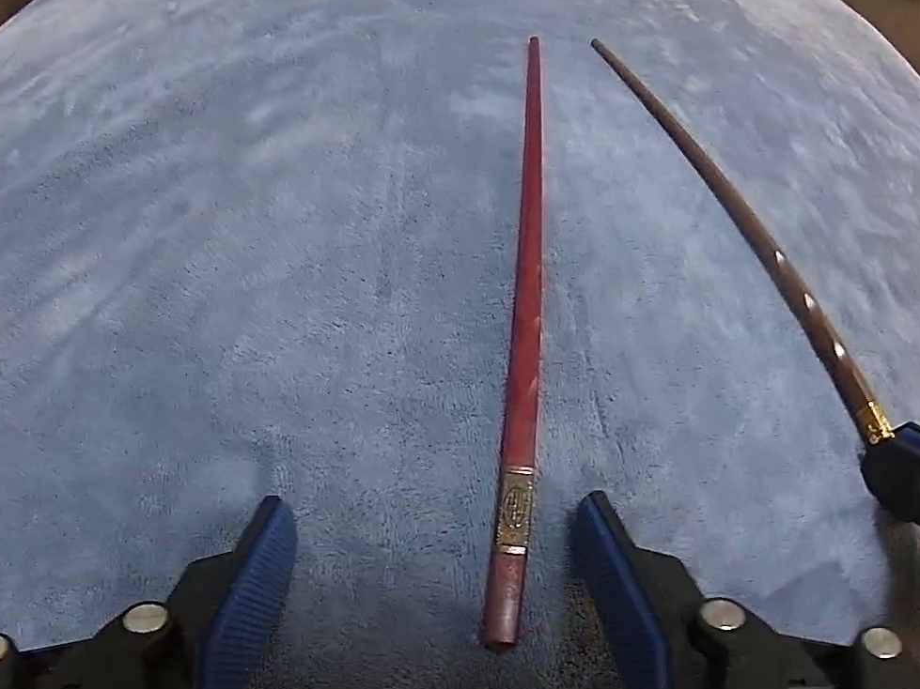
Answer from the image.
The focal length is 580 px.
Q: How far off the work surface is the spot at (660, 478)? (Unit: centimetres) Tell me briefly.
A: It's 0.0 centimetres up.
